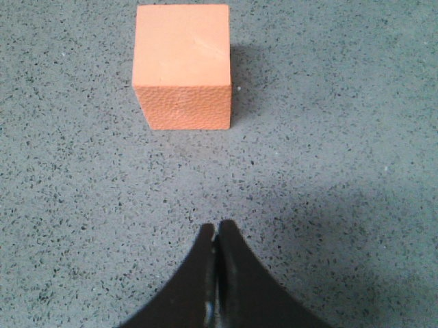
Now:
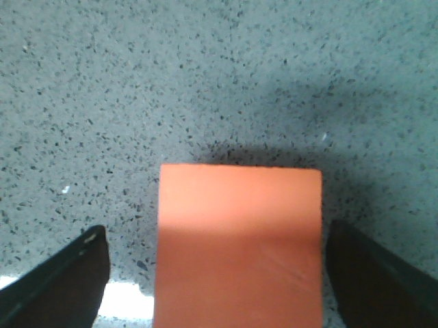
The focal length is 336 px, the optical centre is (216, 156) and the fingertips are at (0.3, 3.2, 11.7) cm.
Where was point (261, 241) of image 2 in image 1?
[195, 36]
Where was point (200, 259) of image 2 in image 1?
[159, 44]
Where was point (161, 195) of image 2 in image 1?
[138, 19]
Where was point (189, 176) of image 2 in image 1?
[153, 10]
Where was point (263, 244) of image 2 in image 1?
[196, 38]
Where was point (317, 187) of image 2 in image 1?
[226, 12]
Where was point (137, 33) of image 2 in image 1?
out of view
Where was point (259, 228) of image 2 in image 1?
[193, 31]
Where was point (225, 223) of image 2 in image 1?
[174, 29]
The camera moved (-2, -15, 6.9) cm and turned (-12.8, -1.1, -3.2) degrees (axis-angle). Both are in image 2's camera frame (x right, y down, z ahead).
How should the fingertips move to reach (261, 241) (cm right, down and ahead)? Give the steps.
Match in image 1: (195, 36)
Lens distortion: small
Corrected for the turn = (195, 36) rotated by (12.8, 1.1, 3.2) degrees = (209, -58)
Disparity in y = -58 - 241 = -299 px
Pixels from centre = -58 - 156 = -214 px
Depth = (focal length × move down - pixels from centre × move ahead) / disparity = (336 × (-15) - (-214) × 6.9) / (-299) = (-5040 - (-1476.6)) / (-299) = -3563.4 / (-299) = 11.9 cm
Right of the camera = (x - centre x) × depth / focal length = (261 - 216) × 11.9 / 336 = 1.6 cm
Down from the camera = (y - centre y) × depth / focal length = (241 - 156) × 11.9 / 336 = 3.0 cm
From the fingertips = (right, down, depth) - fingertips = (1.6, 3.0, 11.9) - (0.3, 3.2, 11.7) = (1.3, -0.2, 0.2) cm
Is that point where the fingertips would close? yes
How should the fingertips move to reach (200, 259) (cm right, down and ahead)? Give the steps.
Match in image 1: (159, 44)
Lens distortion: small
Corrected for the turn = (159, 44) rotated by (12.8, 1.1, 3.2) degrees = (169, -51)
Disparity in y = -51 - 259 = -310 px
Pixels from centre = -51 - 156 = -207 px
Depth = (focal length × move down - pixels from centre × move ahead) / disparity = (336 × (-15) - (-207) × 6.9) / (-310) = (-5040 - (-1428.3)) / (-310) = -3611.7 / (-310) = 11.7 cm
Right of the camera = (x - centre x) × depth / focal length = (200 - 216) × 11.7 / 336 = -0.6 cm
Down from the camera = (y - centre y) × depth / focal length = (259 - 156) × 11.7 / 336 = 3.6 cm
From the fingertips = (right, down, depth) - fingertips = (-0.6, 3.6, 11.7) - (0.3, 3.2, 11.7) = (-0.9, 0.4, 0.0) cm
Is that point where the fingertips would close? yes
